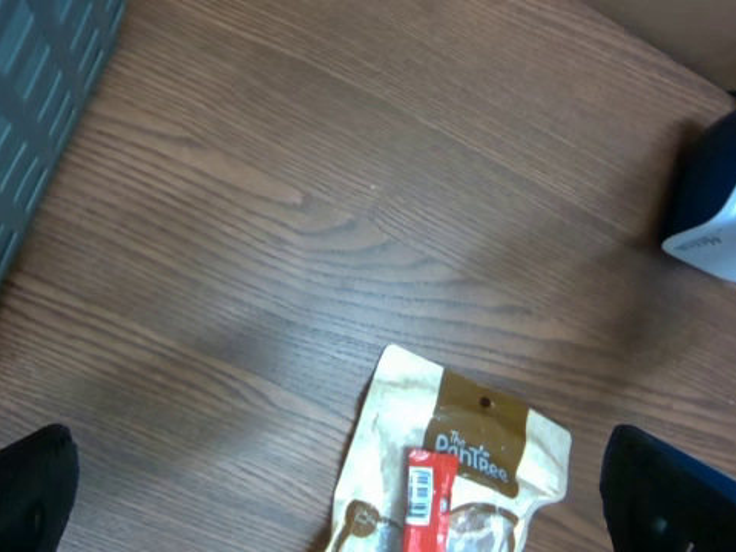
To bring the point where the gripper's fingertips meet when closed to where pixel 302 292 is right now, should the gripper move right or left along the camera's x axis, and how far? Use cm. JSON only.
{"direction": "left", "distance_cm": 3.6}

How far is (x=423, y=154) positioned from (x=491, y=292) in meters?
0.111

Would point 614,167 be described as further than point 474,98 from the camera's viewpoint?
Yes

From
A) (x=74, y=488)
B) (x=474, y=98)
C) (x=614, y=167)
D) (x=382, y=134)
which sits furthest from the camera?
(x=614, y=167)

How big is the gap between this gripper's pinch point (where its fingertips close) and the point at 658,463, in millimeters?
55

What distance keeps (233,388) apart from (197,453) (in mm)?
44

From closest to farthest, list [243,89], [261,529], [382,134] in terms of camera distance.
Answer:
[261,529] → [243,89] → [382,134]

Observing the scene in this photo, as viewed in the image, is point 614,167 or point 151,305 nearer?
point 151,305

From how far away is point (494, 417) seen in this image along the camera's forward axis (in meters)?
0.341

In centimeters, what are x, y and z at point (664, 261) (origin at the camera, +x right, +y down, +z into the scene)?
(23.7, -1.2, 41.5)

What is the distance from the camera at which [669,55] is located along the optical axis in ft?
1.444

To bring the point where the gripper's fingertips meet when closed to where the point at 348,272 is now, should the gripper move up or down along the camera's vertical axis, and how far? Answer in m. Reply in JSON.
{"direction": "up", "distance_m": 0.037}

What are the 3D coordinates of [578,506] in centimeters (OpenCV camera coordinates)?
(15.2, 16.8, 37.1)

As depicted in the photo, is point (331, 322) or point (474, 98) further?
point (474, 98)

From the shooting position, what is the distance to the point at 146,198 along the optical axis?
0.305 metres

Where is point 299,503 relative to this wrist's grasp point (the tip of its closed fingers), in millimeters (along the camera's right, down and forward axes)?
(-36, 112, 220)

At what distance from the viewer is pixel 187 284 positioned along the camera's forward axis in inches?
12.12

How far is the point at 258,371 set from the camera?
315mm

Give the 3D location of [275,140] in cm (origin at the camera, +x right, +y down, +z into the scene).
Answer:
(-6.3, -9.2, 33.3)

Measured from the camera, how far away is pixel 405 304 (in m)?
0.348

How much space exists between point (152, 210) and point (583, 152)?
0.325 m

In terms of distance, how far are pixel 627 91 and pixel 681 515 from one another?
1.412 ft

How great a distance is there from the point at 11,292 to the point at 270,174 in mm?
173

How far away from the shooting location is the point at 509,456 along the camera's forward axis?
33.4 cm

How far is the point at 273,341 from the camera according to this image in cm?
32.0

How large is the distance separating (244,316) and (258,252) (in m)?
0.043

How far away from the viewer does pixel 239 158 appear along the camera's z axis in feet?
1.067
